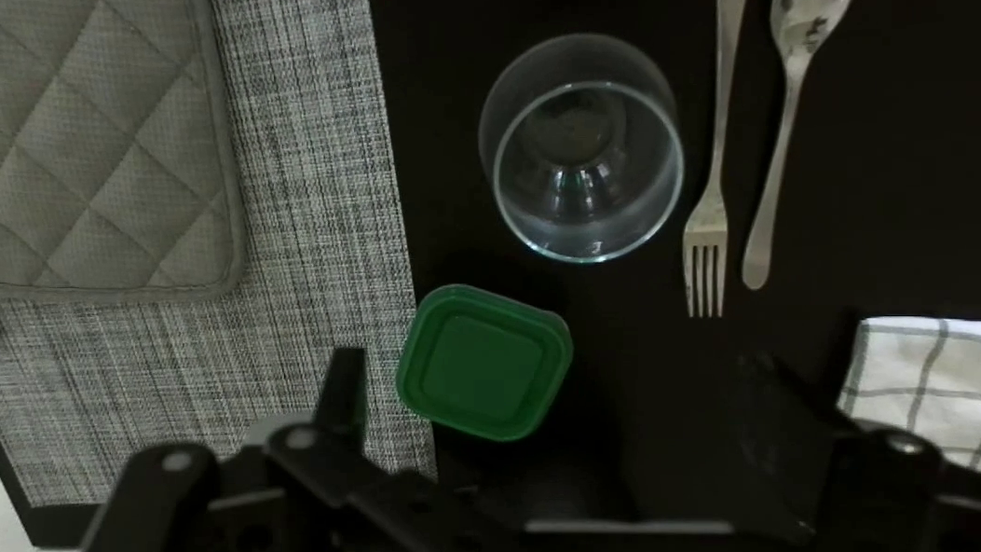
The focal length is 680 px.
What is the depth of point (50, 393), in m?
0.495
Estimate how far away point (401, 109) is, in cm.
36.8
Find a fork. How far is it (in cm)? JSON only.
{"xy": [711, 214], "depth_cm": 36.5}
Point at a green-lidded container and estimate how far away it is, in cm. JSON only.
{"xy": [483, 363], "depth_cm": 38.9}
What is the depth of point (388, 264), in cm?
40.9
